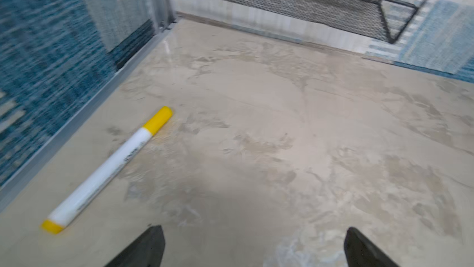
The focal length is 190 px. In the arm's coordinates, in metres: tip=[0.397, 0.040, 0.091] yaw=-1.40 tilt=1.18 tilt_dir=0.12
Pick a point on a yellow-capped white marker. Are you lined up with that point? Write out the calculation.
Yellow-capped white marker: pixel (110, 169)
Spot straight below the gripper: (240, 263)
Offset right in the image ~ -0.124 m
Offset up in the image ~ 0.068 m
Image right, in the arm's axes = (cos(yaw), sin(yaw)) = (cos(-1.40), sin(-1.40)) = (0.170, -0.985)
Image up, in the arm's axes = (-sin(yaw), cos(yaw)) = (0.985, 0.170)
Move = offset right * image right + offset up * image up = -0.124 * (0.170, -0.985) + 0.068 * (0.985, 0.170) = (0.046, 0.134) m
New position = tip + move = (0.397, 0.040) + (0.046, 0.134) = (0.443, 0.174) m
Length of the move = sqrt(0.046**2 + 0.134**2) = 0.142 m
Lined up (within 0.02 m)? 0.142 >= 0.02, so no
